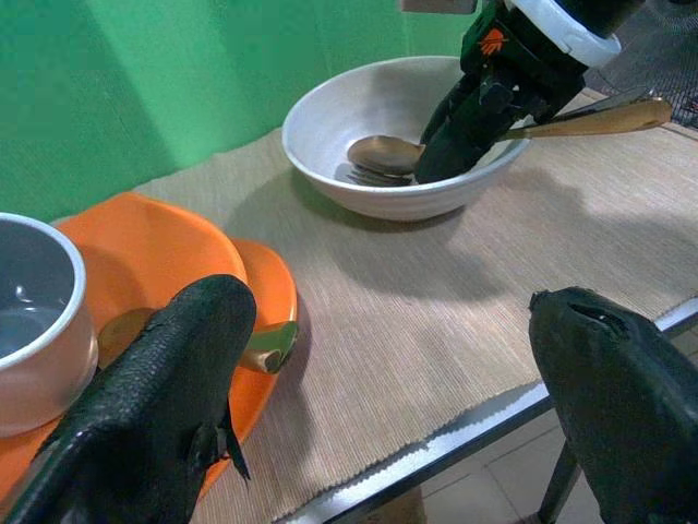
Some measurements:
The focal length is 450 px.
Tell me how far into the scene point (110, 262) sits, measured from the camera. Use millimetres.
~257 mm
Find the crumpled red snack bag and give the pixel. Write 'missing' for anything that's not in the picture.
missing
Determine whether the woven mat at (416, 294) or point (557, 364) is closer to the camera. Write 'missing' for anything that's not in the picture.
point (557, 364)
